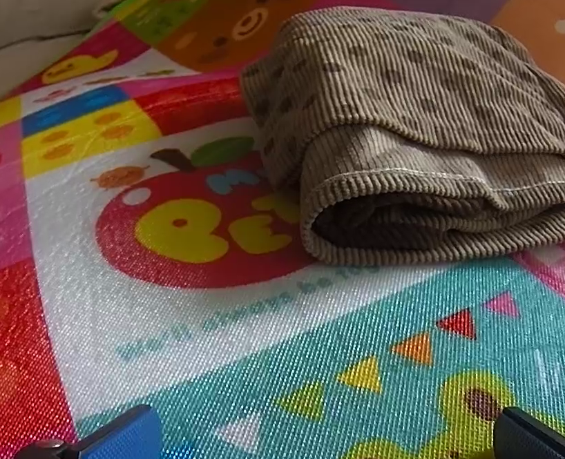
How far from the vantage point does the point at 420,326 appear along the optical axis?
0.594 ft

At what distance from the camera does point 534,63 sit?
369 millimetres

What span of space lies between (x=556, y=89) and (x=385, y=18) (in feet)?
0.39

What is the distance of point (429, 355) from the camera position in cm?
17.0

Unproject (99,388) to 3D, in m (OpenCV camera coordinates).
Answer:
(-0.062, 0.051, 0.158)

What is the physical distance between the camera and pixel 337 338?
0.18m

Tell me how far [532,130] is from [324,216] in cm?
12.4

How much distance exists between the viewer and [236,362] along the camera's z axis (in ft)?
0.56

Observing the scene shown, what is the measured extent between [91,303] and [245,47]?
0.43 meters

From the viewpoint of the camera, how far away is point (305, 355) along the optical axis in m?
0.17

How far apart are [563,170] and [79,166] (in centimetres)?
27.4

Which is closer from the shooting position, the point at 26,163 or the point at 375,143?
the point at 375,143

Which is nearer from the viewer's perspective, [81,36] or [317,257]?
[317,257]

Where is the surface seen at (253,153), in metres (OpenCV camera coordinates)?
(-0.017, -0.044, 0.300)

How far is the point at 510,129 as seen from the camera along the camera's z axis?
0.24 metres

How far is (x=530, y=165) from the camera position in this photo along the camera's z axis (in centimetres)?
23.3

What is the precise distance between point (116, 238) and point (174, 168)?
7.1 centimetres

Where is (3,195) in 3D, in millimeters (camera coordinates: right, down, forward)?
(-168, -24, 279)

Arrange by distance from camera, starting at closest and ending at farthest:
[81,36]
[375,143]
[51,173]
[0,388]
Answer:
[0,388]
[375,143]
[51,173]
[81,36]

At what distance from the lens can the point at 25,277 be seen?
0.681ft

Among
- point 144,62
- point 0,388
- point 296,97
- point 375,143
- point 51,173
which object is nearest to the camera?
point 0,388

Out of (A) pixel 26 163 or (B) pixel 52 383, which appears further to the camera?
(A) pixel 26 163

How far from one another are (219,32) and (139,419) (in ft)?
1.83
